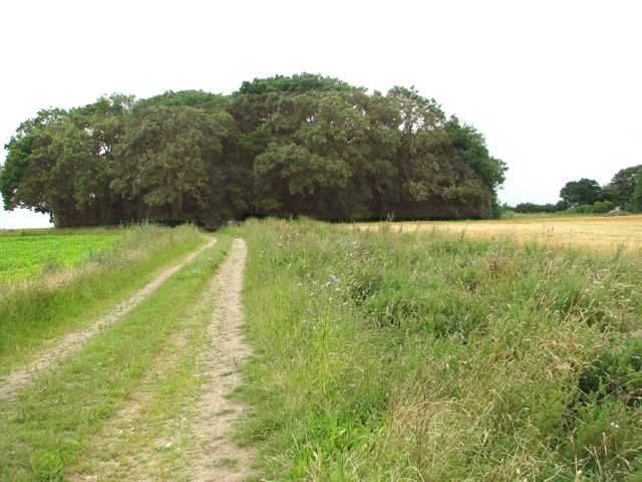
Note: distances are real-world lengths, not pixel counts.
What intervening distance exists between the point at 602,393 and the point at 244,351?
435 cm

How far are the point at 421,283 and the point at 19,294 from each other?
23.8 ft

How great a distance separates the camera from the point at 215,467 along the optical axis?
3068 mm

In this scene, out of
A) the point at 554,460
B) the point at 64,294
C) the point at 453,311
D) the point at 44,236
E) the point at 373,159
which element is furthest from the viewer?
the point at 373,159

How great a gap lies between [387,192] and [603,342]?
34.8 meters

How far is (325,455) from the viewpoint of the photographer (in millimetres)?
2781

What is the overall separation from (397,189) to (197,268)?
27.9m

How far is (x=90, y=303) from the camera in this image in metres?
8.15

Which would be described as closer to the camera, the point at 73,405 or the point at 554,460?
the point at 554,460

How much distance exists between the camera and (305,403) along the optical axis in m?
3.54

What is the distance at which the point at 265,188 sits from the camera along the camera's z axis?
34844 millimetres

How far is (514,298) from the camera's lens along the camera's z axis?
5797 millimetres

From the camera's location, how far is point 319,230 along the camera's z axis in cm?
1516

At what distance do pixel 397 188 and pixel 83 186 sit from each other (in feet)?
97.5

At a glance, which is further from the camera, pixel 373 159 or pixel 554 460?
pixel 373 159

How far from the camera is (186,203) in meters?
37.7

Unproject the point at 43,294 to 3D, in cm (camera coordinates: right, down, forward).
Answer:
(-537, 104, 730)

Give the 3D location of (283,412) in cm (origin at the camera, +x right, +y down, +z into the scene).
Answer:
(-36, 163, 359)

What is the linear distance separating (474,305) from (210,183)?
33.7 metres

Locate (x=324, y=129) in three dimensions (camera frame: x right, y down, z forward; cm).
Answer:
(29, -917, 3092)

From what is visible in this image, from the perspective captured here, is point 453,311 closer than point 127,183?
Yes

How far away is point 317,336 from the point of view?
4441 mm

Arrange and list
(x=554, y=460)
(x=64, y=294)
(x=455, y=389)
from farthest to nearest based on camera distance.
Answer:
1. (x=64, y=294)
2. (x=455, y=389)
3. (x=554, y=460)
